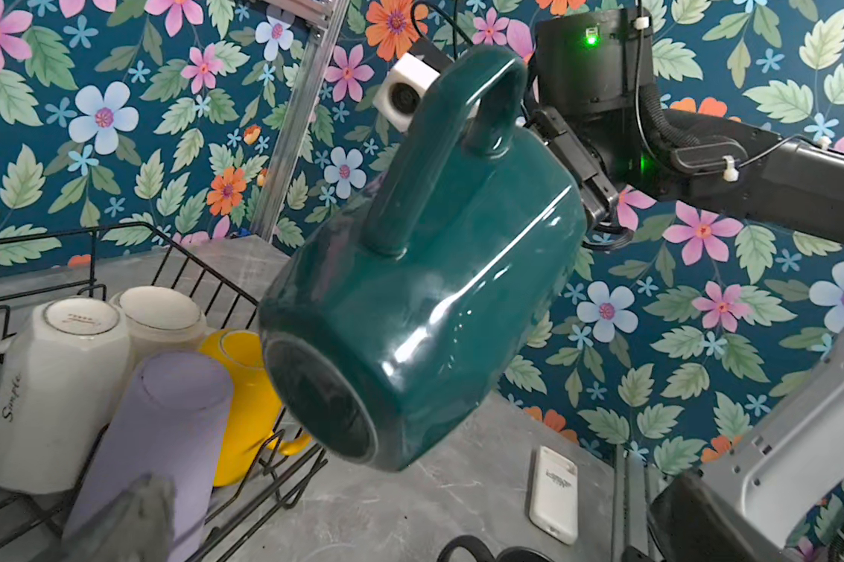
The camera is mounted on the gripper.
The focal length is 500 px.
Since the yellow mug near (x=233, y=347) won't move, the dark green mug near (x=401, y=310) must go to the left in the image to meet it.
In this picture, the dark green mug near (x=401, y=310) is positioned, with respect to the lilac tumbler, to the right.
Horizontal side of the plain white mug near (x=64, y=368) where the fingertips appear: right
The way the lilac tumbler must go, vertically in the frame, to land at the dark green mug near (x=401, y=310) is up.
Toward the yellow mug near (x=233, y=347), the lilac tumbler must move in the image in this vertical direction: up.
